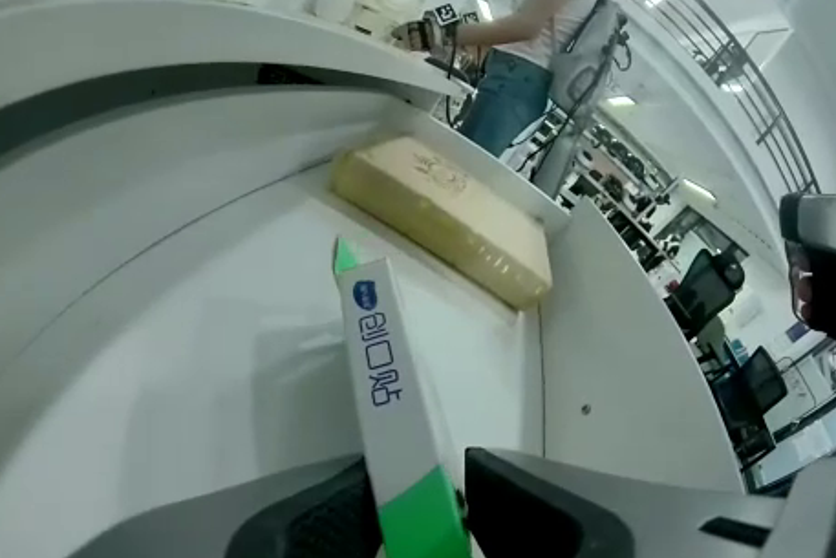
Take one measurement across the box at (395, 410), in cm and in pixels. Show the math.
Real size ≈ 2.2 cm
Opposite edges: (359, 419), (425, 403)
Apparent size = √((425 − 359)² + (419 − 403)²) = 68 px
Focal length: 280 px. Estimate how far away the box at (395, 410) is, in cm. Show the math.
Distance = focal length × real size ÷ apparent size = 280 × 2.2 ÷ 68 = 9.1 cm
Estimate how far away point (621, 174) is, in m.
3.04
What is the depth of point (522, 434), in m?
0.18
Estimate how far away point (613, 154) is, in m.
3.04
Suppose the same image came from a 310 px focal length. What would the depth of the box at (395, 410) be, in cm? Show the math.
Distance = focal length × real size ÷ apparent size = 310 × 2.2 ÷ 68 = 10.0 cm
